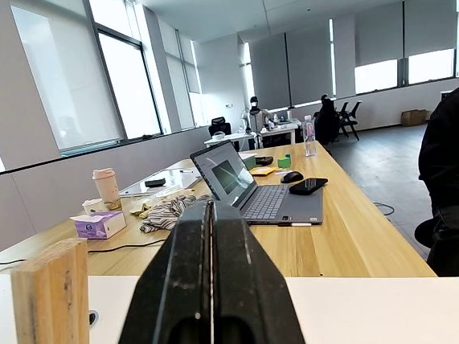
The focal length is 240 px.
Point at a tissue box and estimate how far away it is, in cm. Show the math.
Position in the image: (98, 225)
Edges: (76, 228), (124, 223)
Size in pixels = sqrt((124 - 76)^2 + (228 - 223)^2) = 48 px
Actual size ≈ 16.2 cm
Distance from the camera = focal length * actual size / size in pixels = 240 * 16.2 / 48 = 81.0 cm
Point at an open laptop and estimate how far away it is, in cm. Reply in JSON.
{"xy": [254, 189], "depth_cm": 103.3}
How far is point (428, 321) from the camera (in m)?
0.312
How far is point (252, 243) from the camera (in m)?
0.069
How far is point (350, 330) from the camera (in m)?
0.322
